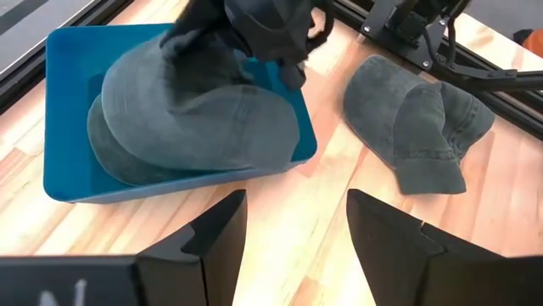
1. Who is nearer to the camera, the grey hat located at (187, 119) or the spot at (23, 203)?
The nearer one is the grey hat located at (187, 119).
2. How much is the distance from the grey hat located at (187, 119) to the blue bin located at (69, 184)?
Around 14.0 cm.
3. Checking: how far is the spot at (77, 100) from the spot at (62, 227)?
Roughly 13.7 cm in a straight line.
4. Could you work out the distance between the spot at (350, 62) and the spot at (23, 203)?
About 45.1 cm apart.
5. The blue bin located at (69, 184) is how far from the camera?
Looks like 26.4 cm.
6. What depth would a depth sensor at the camera report for the spot at (350, 62)?
Around 42.8 cm.
7. From where the camera is, is the spot at (271, 181) the more distant one compared to the spot at (406, 240)?
Yep
